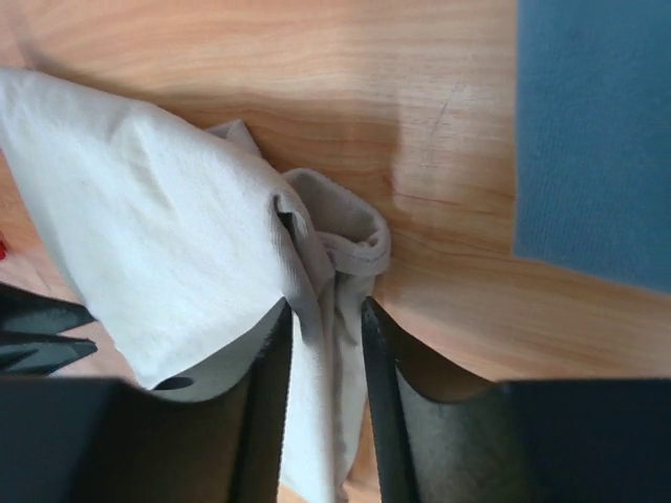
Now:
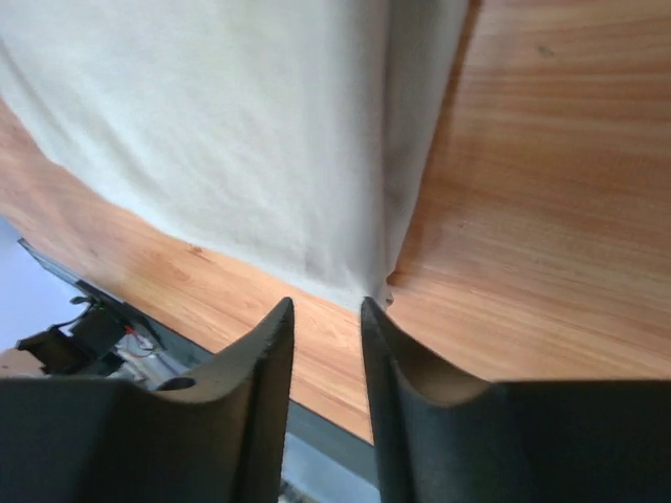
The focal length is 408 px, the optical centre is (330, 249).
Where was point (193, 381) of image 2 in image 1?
on the gripper
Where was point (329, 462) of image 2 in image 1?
out of view
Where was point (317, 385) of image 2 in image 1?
out of view
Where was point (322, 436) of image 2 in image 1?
out of view
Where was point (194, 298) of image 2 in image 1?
hidden
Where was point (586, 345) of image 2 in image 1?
out of view
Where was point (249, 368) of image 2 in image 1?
on the gripper
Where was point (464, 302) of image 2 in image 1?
out of view
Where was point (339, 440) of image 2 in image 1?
out of view
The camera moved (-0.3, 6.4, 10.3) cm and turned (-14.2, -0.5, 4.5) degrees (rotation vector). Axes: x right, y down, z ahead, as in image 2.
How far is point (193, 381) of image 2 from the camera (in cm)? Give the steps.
Match in image 1: it moves with the camera, so can't triangulate
Depth ≈ 7.3 cm
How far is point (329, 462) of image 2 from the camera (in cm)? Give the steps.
Match in image 1: out of view, so can't triangulate
Depth ≈ 50.6 cm
